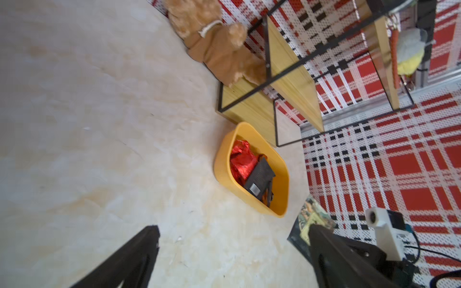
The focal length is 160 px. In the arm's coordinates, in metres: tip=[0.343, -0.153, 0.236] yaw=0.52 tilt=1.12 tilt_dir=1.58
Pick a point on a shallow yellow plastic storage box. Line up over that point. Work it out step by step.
Shallow yellow plastic storage box: pixel (244, 132)
Where the gripper would land: (123, 227)
Gap right in the picture ≈ 0.222 m
Gap up in the picture ≈ 0.213 m
Picture right, in the arm's axes = (cos(yaw), sin(yaw)) = (cos(0.52), sin(0.52)) = (0.868, 0.497)
Picture up, in the arm's axes = (-sin(yaw), cos(yaw)) = (-0.497, 0.868)
Move = gap right × picture right + gap up × picture up = 0.222 × (0.868, 0.497) + 0.213 × (-0.497, 0.868) = (0.087, 0.295) m
Goal = tip + move = (0.343, -0.153) + (0.087, 0.295) = (0.430, 0.142) m
Distance to move = √(0.087² + 0.295²) = 0.308 m
Lined up before the move (within 0.02 m)? 0.308 ≥ 0.02, so no
